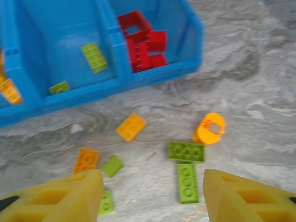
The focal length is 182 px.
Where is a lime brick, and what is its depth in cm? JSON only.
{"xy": [93, 57], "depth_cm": 37.7}
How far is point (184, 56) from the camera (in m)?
0.388
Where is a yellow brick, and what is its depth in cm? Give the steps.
Pixel: (131, 127)
Edges: (121, 136), (140, 117)
Apparent size = sqrt((140 - 121)^2 + (136 - 117)^2) = 27 px
Real size ≈ 4.8 cm
Depth = focal length * real size / apparent size = 182 * 4.8 / 27 = 32.4 cm
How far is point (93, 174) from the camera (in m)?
0.083
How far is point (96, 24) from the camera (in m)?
0.425
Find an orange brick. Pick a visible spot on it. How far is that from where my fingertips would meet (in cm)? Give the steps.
Where the fingertips would meet: at (152, 179), depth ≈ 9.3 cm
Orange brick: at (87, 160), depth ≈ 29.7 cm
Ahead = object depth - fingertip depth = 29.7 - 9.3 = 20.4 cm
Right of the fingertips ≈ -10.5 cm
Down from the fingertips ≈ 4.5 cm
Distance = sqrt(ahead^2 + right^2 + down^2) = sqrt(20.4^2 + (-10.5)^2 + 4.5^2) = 23.4 cm
